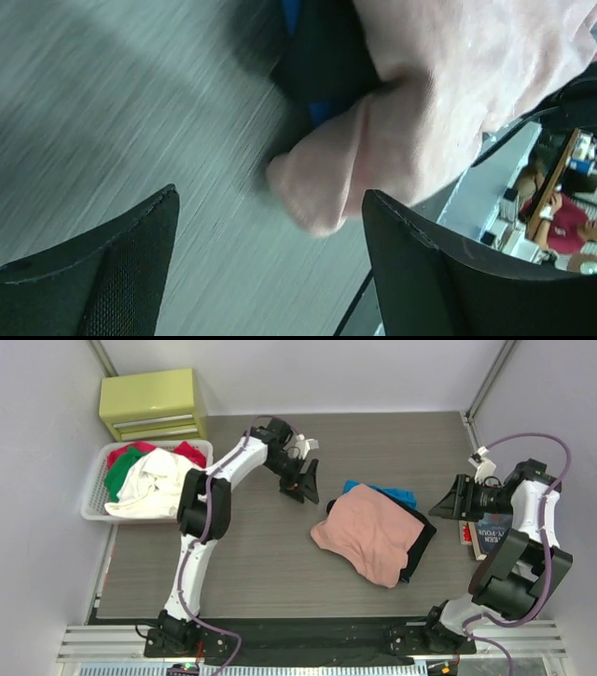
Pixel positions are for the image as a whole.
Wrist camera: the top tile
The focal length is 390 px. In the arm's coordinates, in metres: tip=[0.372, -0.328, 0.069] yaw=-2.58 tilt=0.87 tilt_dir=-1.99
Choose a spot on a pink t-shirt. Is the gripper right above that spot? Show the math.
Pink t-shirt: pixel (459, 25)
Going straight down, the gripper lands at: (195, 150)
Gap right in the picture ≈ 0.078 m
Gap up in the picture ≈ 0.058 m
Picture right, in the arm's axes = (cos(yaw), sin(yaw)) = (cos(-2.58), sin(-2.58)) = (-0.846, -0.533)
Picture up, in the arm's axes = (-sin(yaw), cos(yaw)) = (0.533, -0.846)
Move = gap right * picture right + gap up * picture up = 0.078 * (-0.846, -0.533) + 0.058 * (0.533, -0.846) = (-0.035, -0.091) m
New position = tip + move = (0.372, -0.328) + (-0.035, -0.091) = (0.337, -0.419) m
Distance to move = sqrt((-0.035)^2 + (-0.091)^2) = 0.097 m
Lined up (within 0.02 m)? 0.097 >= 0.02, so no
